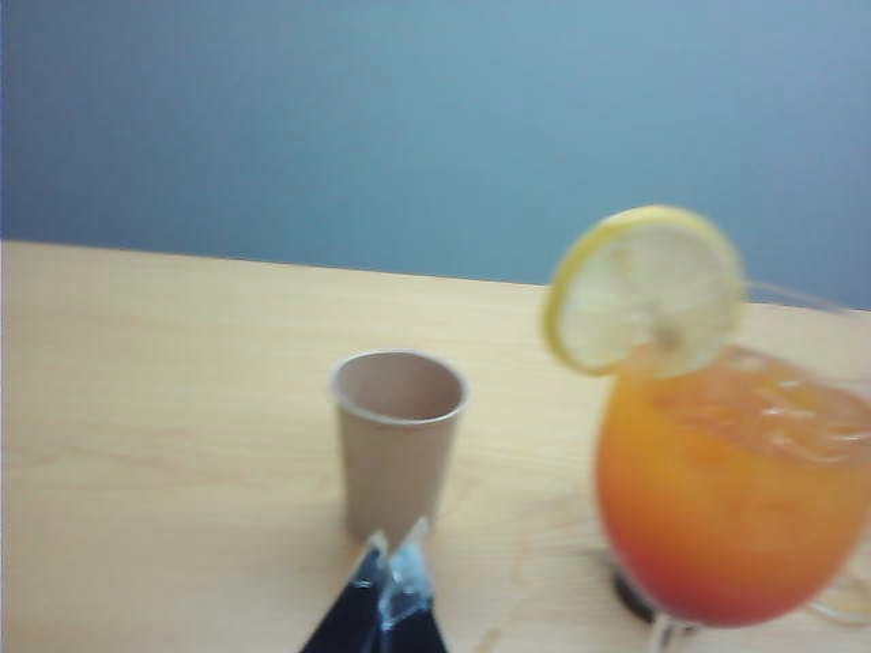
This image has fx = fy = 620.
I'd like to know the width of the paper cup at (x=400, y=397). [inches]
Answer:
I'd estimate 2.2 inches.
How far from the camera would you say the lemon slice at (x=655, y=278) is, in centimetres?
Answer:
Close to 17.4 centimetres.
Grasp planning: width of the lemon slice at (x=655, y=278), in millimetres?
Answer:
I'd say 54 millimetres.
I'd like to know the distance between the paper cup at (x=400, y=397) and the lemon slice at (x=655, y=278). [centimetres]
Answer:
I'd say 21.7 centimetres.
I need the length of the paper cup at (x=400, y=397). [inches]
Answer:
I'd put the paper cup at (x=400, y=397) at 3.8 inches.
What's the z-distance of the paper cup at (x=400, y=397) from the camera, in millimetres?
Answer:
365 millimetres, roughly.
